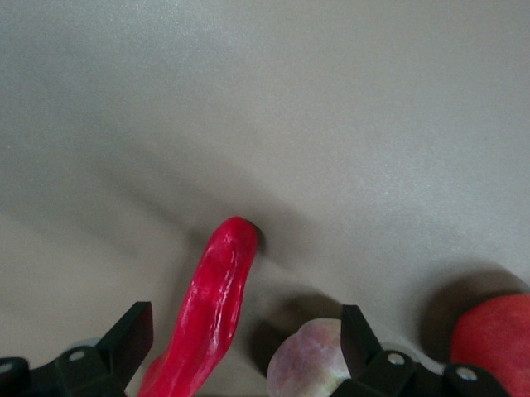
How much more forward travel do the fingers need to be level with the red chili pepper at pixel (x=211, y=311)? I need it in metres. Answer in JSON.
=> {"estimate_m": 0.010}
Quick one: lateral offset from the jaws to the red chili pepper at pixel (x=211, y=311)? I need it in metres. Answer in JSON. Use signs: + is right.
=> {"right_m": -0.020}
